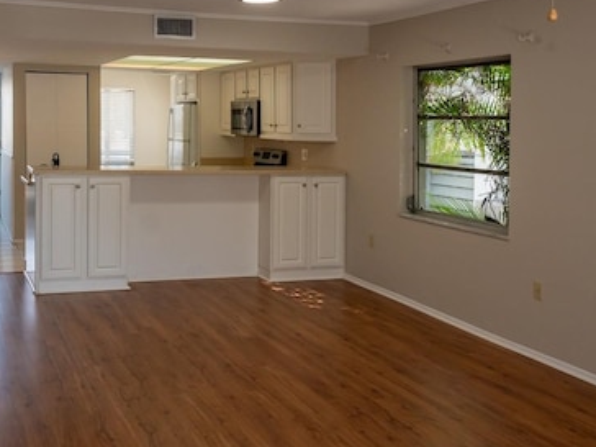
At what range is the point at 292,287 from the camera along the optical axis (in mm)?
7062

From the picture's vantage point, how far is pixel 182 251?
7.26 meters

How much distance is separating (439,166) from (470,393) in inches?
90.8

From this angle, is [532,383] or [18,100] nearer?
[532,383]

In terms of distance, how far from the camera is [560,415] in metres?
4.19

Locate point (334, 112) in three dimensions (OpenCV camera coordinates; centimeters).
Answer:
(33, -102, 754)

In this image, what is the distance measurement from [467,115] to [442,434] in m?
2.84

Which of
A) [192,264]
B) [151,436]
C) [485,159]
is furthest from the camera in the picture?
[192,264]

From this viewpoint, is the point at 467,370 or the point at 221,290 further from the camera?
the point at 221,290

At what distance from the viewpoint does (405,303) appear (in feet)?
21.5

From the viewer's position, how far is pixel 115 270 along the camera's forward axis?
22.1 feet

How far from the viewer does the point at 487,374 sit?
15.8 ft

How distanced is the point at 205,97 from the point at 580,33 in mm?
5609

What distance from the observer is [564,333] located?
498cm

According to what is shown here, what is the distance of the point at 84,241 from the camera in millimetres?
6578

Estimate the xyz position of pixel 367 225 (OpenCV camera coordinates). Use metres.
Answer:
(0.59, 0.01, 7.11)

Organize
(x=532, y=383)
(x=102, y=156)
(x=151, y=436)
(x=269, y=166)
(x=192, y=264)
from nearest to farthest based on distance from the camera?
1. (x=151, y=436)
2. (x=532, y=383)
3. (x=192, y=264)
4. (x=269, y=166)
5. (x=102, y=156)

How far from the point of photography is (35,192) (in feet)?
21.4

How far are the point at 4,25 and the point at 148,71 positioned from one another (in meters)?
4.78

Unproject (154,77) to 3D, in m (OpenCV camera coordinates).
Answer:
(-1.88, -1.91, 10.55)

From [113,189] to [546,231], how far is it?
3.39 metres

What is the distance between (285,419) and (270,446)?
1.07 ft

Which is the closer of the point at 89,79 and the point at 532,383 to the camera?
the point at 532,383
